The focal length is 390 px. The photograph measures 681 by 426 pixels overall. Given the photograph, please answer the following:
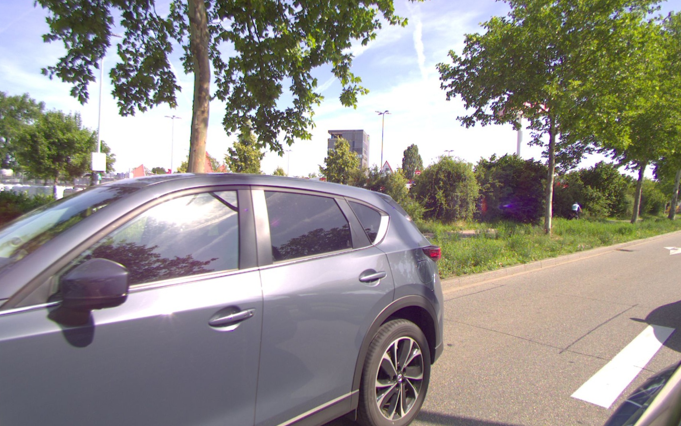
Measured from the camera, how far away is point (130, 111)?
854cm

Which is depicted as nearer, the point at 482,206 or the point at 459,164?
the point at 459,164

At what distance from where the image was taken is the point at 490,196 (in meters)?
26.9

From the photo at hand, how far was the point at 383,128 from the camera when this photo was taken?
162 feet

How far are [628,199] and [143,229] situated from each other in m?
65.3

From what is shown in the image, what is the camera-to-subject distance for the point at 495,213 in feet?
93.5

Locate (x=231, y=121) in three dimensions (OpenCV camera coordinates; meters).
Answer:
(-2.64, -2.12, 9.33)

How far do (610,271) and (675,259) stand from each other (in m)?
4.14

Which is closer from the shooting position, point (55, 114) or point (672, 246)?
point (672, 246)

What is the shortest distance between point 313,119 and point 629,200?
52.2 meters

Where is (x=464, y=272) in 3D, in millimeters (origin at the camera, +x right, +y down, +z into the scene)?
(2464, 1146, 8059)

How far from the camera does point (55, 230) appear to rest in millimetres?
2505

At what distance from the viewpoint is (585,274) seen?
914 cm

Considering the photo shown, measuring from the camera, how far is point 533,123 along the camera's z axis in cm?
1760

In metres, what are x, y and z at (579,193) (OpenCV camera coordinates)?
(22.94, -1.80, 39.22)

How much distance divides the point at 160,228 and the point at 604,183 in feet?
181

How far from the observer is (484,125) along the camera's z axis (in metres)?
17.5

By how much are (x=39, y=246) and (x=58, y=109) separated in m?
31.8

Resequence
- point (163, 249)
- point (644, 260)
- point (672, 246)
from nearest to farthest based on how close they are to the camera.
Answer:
point (163, 249), point (644, 260), point (672, 246)

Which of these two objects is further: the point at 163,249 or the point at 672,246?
the point at 672,246

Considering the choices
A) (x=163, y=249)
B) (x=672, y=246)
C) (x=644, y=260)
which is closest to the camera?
(x=163, y=249)

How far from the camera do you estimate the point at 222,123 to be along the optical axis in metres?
9.50

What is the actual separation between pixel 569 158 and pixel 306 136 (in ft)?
85.2
